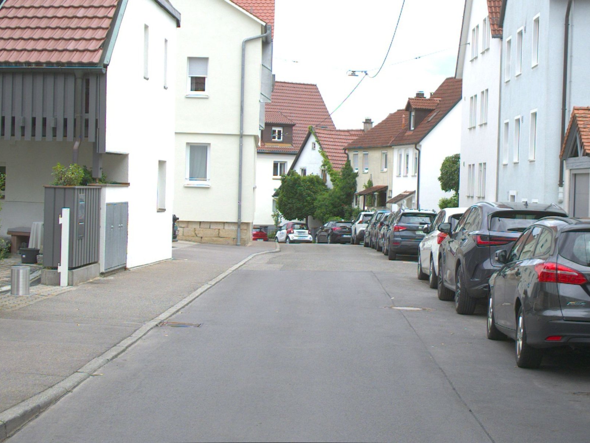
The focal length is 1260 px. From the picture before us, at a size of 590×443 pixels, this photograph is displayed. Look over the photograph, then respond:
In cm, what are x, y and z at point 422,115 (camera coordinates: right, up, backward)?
(775, 640, -7695)

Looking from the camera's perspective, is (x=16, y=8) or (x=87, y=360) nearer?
(x=87, y=360)

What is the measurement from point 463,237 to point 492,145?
29.4 m

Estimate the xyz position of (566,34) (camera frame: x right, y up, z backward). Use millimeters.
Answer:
(7454, 5081, -34764)

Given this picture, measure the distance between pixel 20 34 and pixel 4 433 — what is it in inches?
678

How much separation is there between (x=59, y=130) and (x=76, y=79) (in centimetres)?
98

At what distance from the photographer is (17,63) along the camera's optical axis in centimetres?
2315

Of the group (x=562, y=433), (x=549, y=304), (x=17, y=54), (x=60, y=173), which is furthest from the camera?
(x=60, y=173)

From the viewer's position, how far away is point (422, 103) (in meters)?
76.1

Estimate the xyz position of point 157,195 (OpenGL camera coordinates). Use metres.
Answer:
(-2.92, 0.55, -26.76)

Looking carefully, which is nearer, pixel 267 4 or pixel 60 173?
pixel 60 173

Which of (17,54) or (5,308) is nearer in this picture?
(5,308)

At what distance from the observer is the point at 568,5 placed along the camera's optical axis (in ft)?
114

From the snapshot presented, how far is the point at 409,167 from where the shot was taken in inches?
3061

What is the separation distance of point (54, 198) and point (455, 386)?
15817mm

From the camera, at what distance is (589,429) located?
9.02 meters

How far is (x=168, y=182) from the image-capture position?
91.7ft

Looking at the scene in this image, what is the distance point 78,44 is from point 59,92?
997mm

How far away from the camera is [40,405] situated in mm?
8972

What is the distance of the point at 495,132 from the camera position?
4826 centimetres

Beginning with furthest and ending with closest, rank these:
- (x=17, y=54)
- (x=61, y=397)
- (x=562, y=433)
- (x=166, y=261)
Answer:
(x=166, y=261), (x=17, y=54), (x=61, y=397), (x=562, y=433)

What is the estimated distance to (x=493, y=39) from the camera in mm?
49087

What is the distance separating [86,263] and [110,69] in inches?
153
